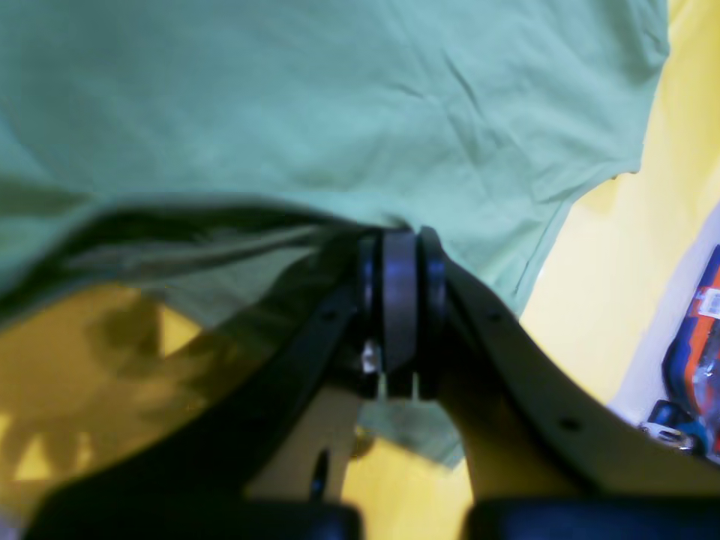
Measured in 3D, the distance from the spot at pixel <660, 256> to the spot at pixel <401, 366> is 40.1 centimetres.
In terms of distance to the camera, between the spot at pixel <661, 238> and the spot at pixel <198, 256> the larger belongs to the spot at pixel <661, 238>.
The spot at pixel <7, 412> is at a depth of 12.4 centimetres.
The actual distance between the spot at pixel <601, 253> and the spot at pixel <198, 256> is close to 29.7 centimetres.
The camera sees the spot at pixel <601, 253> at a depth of 30.6 centimetres.
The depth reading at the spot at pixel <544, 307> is 27.1 centimetres.
